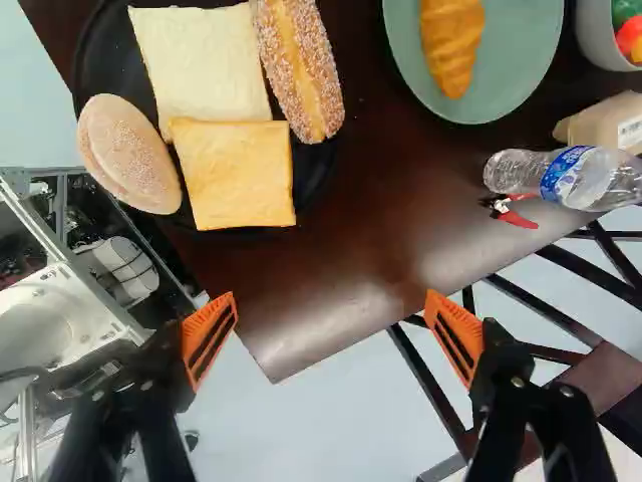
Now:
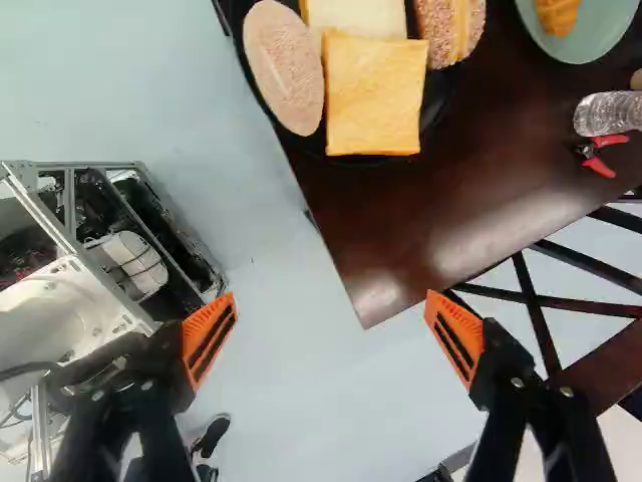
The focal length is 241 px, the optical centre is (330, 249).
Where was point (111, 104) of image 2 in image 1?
[69, 129]
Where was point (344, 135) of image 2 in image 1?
[210, 212]
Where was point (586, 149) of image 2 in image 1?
[499, 204]
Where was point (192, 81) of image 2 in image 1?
hidden
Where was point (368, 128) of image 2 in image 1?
[235, 204]
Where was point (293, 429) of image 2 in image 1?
[265, 444]
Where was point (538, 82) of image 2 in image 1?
[438, 142]
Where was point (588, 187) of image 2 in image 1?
[508, 238]
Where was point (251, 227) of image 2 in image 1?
hidden
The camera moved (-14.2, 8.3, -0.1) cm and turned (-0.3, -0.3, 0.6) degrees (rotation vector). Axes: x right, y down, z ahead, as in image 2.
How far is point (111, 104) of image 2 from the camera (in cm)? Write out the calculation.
In image 1: (69, 129)
Lens distortion: too large to triangulate
Depth ≈ 75.0 cm
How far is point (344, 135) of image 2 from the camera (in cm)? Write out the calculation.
In image 1: (210, 212)
Lens distortion: small
With the camera's turn undone = (210, 212) rotated by (0.3, 0.3, -0.6) degrees = (211, 212)
Shift in x = 211 − 344 = -133 px
Pixels from centre = 211 − 330 = -119 px
Depth = (focal length × move right − pixels from centre × move ahead) / shift = (241 × (-14.2) − (-119) × (-0.1)) / (-133) = (-3422.2 − 11.9) / (-133) = -3434.1 / (-133) = 25.8 cm
